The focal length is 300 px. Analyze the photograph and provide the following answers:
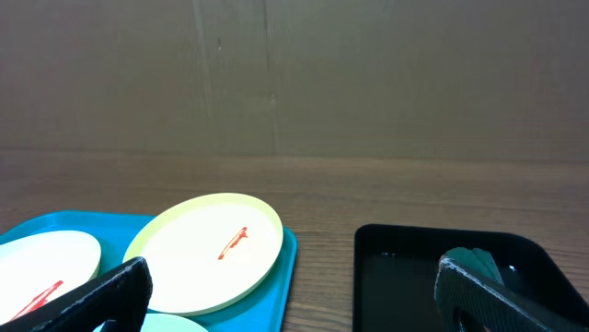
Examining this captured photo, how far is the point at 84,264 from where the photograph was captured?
0.360m

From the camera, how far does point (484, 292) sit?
0.072 metres

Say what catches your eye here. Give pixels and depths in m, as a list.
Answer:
- back plate (207, 249): 0.371 m
- cardboard wall (275, 75): 0.593 m

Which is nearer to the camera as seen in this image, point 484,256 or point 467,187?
point 484,256

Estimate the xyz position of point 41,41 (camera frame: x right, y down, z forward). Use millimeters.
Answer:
(-559, -274, 662)

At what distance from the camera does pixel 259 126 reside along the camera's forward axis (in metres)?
0.644

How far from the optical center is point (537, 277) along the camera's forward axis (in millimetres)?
294

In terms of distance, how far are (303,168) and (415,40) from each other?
1.007 ft

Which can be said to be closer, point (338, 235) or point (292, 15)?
point (338, 235)

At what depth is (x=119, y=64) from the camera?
0.647 m

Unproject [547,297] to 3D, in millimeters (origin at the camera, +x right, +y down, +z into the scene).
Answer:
(241, 125, 279)

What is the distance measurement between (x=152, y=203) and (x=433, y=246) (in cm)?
43.2

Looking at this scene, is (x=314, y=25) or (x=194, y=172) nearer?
(x=314, y=25)

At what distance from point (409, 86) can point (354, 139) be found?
0.143 m

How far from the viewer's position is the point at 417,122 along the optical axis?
1.895 feet

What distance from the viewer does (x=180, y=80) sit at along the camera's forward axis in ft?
2.086

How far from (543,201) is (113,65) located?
2.766 feet

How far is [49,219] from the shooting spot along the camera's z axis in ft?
1.478
